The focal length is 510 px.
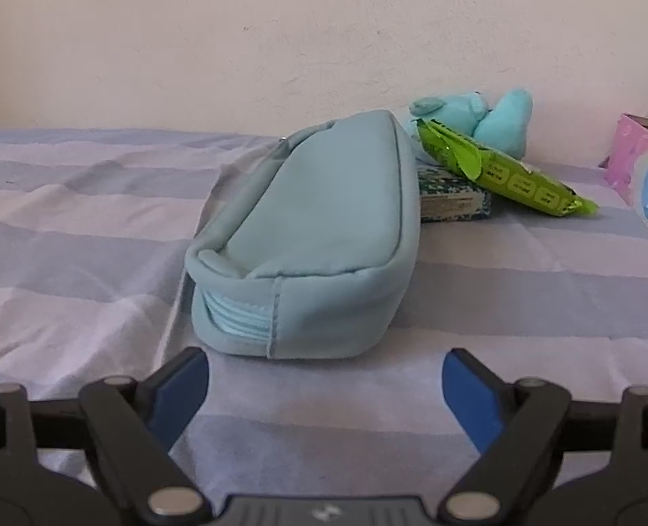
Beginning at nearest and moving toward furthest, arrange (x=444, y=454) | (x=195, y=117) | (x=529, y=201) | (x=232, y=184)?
(x=444, y=454)
(x=529, y=201)
(x=232, y=184)
(x=195, y=117)

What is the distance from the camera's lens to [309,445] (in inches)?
6.47

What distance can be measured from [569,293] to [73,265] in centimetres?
26.8

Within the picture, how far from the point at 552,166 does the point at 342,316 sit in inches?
14.95

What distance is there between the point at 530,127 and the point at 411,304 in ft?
1.089

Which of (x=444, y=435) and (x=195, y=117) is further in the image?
(x=195, y=117)

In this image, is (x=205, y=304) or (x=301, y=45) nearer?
(x=205, y=304)

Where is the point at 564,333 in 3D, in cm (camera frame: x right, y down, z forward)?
(11.5, 3.5, 22.2)

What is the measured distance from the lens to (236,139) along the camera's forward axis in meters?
0.462

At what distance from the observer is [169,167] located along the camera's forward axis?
383mm

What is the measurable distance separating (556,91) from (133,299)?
0.441m

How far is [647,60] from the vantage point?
0.428 meters

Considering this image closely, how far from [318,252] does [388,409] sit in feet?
0.217

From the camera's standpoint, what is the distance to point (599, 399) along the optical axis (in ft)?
0.602

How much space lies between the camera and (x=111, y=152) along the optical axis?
1.336 ft

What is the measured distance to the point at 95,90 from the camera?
469 millimetres

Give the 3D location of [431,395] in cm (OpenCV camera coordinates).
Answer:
(4.1, 5.1, 18.7)

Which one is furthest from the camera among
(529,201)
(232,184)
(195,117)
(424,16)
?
(195,117)

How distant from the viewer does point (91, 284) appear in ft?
0.774

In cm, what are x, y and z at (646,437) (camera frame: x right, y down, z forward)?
(6.1, 3.4, 7.7)

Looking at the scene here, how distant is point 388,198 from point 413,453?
0.393ft

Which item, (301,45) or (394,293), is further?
(301,45)

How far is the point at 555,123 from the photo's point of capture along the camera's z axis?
1.545 feet
